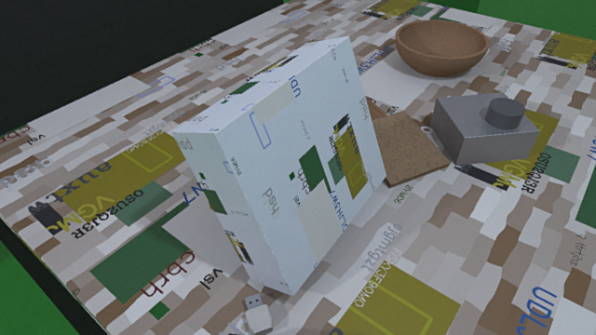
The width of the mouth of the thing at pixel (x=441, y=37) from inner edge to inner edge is 11.9 centimetres.
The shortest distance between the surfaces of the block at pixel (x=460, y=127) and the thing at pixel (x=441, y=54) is 7.9 centimetres.
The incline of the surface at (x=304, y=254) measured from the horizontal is 68 degrees.
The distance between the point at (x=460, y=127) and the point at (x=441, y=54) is 24.2 centimetres.
